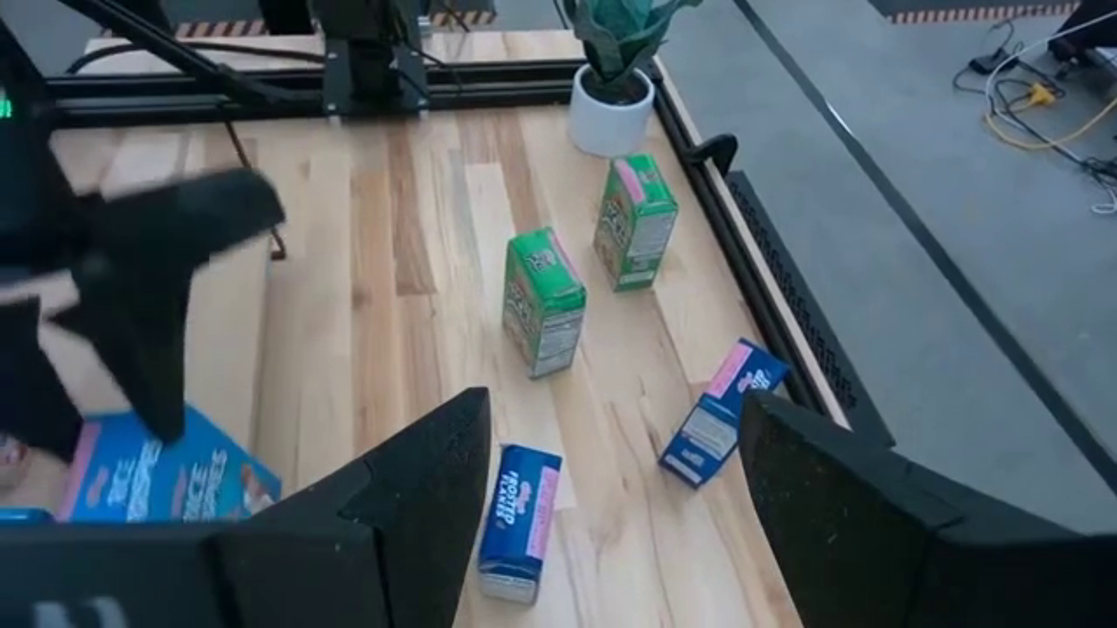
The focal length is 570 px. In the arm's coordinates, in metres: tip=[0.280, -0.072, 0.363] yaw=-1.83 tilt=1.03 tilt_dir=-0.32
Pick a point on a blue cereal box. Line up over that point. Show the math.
Blue cereal box: pixel (751, 372)
Going straight down, the gripper lands: below the picture
Gap right in the picture: about 0.149 m
Gap up in the picture: about 0.172 m
Picture right, in the arm's axes = (cos(yaw), sin(yaw)) = (cos(-1.83), sin(-1.83)) = (-0.256, -0.967)
Picture up, in the arm's axes = (-sin(yaw), cos(yaw)) = (0.967, -0.256)
Move = gap right * picture right + gap up * picture up = 0.149 * (-0.256, -0.967) + 0.172 * (0.967, -0.256) = (0.128, -0.188) m
New position = tip + move = (0.280, -0.072) + (0.128, -0.188) = (0.408, -0.260) m
Length of the move = sqrt(0.128^2 + (-0.188)^2) = 0.227 m
Lined up to begin with (within 0.02 m)? 0.227 >= 0.02, so no
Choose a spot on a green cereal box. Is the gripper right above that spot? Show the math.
Green cereal box: pixel (545, 290)
Going straight down, the gripper lands: below the picture
Gap right in the picture: about -0.003 m
Gap up in the picture: about 0.234 m
Picture right, in the arm's axes = (cos(yaw), sin(yaw)) = (cos(-1.83), sin(-1.83)) = (-0.256, -0.967)
Picture up, in the arm's axes = (-sin(yaw), cos(yaw)) = (0.967, -0.256)
Move = gap right * picture right + gap up * picture up = -0.003 * (-0.256, -0.967) + 0.234 * (0.967, -0.256) = (0.227, -0.057) m
New position = tip + move = (0.280, -0.072) + (0.227, -0.057) = (0.507, -0.129) m
Length of the move = sqrt(0.227^2 + (-0.057)^2) = 0.234 m
Lined up (within 0.02 m)? 0.234 >= 0.02, so no
